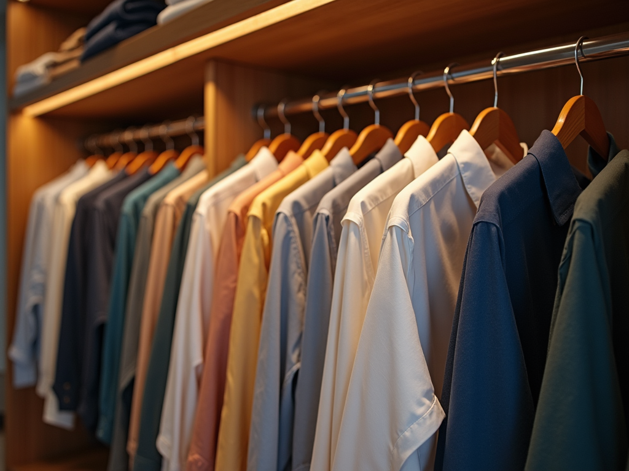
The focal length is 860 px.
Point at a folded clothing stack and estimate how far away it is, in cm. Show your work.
Position in the image: (50, 64)
Endpoints: (13, 91), (85, 34)
Span in pixels = sqrt((85 - 13)^2 + (91 - 34)^2) = 92 px
Physical span ≈ 23.9 cm
Depth = focal length * physical span / span in pixels = 860 * 23.9 / 92 = 223.4 cm
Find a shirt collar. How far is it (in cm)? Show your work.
Position in the image: (556, 176)
Endpoints: (543, 130), (569, 219)
Span in pixels = sqrt((569 - 543)^2 + (219 - 130)^2) = 93 px
Physical span ≈ 14.3 cm
Depth = focal length * physical span / span in pixels = 860 * 14.3 / 93 = 132.2 cm
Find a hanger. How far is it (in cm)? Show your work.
Position in the image: (582, 118)
Endpoints: (577, 41), (598, 154)
Span in pixels = sqrt((598 - 577)^2 + (154 - 41)^2) = 115 px
Physical span ≈ 18.5 cm
Depth = focal length * physical span / span in pixels = 860 * 18.5 / 115 = 138.3 cm
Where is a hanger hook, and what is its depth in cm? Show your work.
Position in the image: (577, 57)
Endpoints: (579, 37), (580, 94)
Span in pixels = sqrt((580 - 579)^2 + (94 - 37)^2) = 57 px
Physical span ≈ 9.1 cm
Depth = focal length * physical span / span in pixels = 860 * 9.1 / 57 = 137.3 cm
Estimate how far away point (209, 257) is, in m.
1.659
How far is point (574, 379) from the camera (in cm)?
114.1
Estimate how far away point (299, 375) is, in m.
1.456
